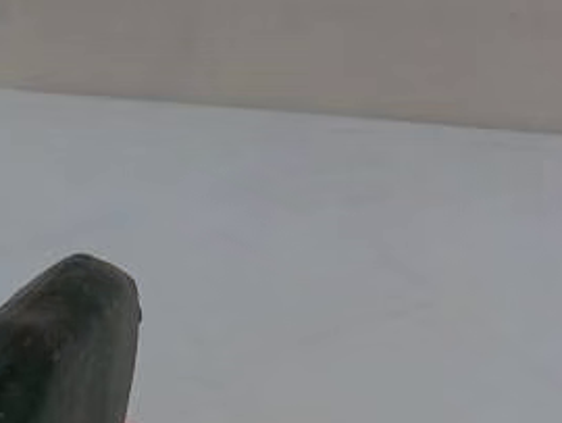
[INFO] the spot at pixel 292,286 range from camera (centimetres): 38
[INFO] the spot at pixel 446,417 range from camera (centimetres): 29
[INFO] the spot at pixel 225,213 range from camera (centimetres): 46
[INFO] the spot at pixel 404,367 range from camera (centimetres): 32
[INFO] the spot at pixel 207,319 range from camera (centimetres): 35
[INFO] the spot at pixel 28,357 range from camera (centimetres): 7
